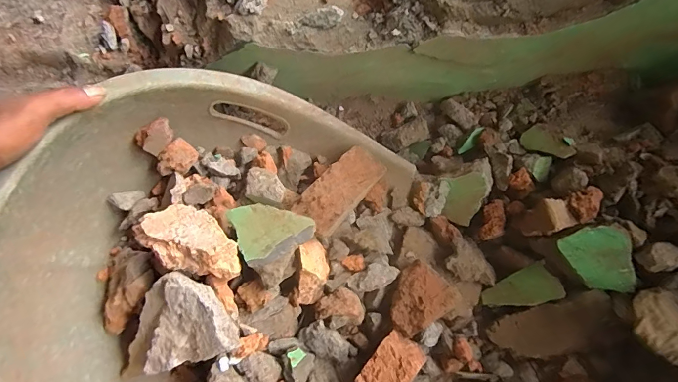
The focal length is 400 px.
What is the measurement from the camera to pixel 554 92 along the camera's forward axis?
17.74 inches

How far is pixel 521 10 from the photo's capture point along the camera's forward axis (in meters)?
0.379

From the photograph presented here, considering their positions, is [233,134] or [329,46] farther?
[233,134]

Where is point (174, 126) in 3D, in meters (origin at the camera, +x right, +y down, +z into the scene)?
(-0.184, -0.072, 0.445)

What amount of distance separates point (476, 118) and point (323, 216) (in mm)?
229

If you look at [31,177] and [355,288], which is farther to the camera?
[355,288]

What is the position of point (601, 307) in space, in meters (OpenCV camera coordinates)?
(0.257, 0.114, 0.389)

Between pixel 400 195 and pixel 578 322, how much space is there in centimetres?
22.2

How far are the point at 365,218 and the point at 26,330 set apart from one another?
0.358 m

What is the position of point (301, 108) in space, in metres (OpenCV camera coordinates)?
(-0.042, -0.094, 0.454)

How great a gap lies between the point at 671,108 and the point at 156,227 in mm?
528

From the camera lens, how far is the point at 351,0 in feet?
1.390

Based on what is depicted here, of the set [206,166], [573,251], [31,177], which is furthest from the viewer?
[206,166]

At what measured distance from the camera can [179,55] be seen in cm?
46.3

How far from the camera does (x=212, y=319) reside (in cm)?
36.3

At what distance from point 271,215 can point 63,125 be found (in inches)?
7.78

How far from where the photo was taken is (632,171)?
15.43 inches

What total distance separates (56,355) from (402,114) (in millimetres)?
464

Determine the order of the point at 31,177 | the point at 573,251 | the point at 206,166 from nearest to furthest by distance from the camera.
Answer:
the point at 31,177
the point at 573,251
the point at 206,166

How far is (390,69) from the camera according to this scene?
1.484 feet

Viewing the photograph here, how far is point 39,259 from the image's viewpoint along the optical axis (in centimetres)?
39.8

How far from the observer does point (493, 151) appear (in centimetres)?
44.8
